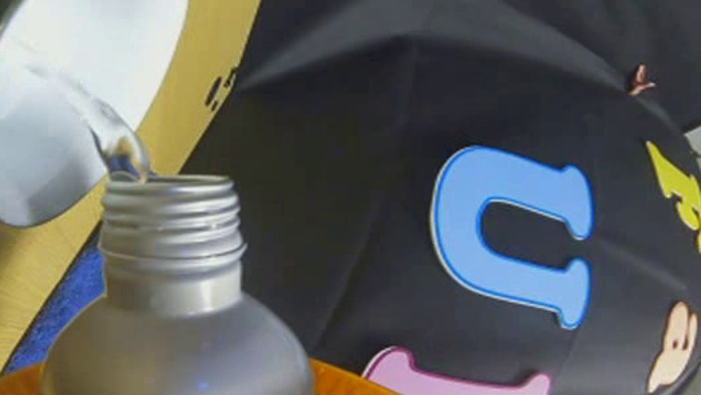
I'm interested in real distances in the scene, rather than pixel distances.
<question>what is distance between the spot at x=420, y=12 and the spot at x=142, y=301</question>
<answer>788 millimetres</answer>
<question>Which one is more distant from the lens: the spot at x=142, y=301 or the spot at x=470, y=232?</question>
<answer>the spot at x=470, y=232</answer>
<question>Which one is more in the foreground, the spot at x=165, y=272 or the spot at x=420, y=12?</question>
<answer>the spot at x=165, y=272</answer>
